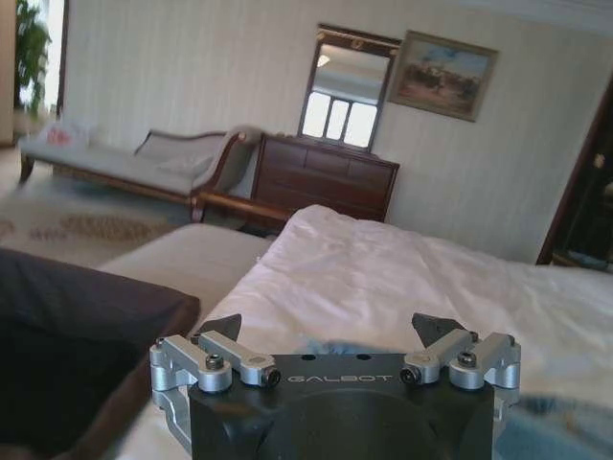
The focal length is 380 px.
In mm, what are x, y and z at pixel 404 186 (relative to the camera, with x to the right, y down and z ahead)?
(916, -456, 3564)

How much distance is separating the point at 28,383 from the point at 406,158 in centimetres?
338.2

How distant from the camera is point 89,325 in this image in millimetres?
581

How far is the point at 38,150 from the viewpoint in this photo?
300.4 centimetres

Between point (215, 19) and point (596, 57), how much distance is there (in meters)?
3.304

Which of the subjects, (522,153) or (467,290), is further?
(522,153)

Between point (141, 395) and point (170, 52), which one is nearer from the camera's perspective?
point (141, 395)

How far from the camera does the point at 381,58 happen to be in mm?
3311

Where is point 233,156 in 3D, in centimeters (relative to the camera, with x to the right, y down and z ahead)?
(-59.2, -62.3, 302.1)

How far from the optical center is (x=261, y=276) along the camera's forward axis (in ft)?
2.573

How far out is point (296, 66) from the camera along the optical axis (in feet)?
11.178

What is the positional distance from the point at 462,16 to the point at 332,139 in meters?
1.497

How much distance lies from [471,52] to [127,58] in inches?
122.26

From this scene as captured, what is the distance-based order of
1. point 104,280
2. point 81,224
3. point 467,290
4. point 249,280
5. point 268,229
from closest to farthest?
point 104,280 → point 249,280 → point 467,290 → point 81,224 → point 268,229

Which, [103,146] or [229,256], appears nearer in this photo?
[229,256]

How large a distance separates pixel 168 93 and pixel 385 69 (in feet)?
6.617

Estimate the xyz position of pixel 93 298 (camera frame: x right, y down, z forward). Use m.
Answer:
(-0.327, 0.097, 0.574)

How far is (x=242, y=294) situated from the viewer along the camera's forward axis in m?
0.686

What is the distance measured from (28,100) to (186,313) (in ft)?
17.466

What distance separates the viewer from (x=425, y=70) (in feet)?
10.882

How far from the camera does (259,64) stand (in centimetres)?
343.0

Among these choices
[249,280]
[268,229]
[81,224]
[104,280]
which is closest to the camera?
[104,280]

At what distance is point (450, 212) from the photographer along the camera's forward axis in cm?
357.3
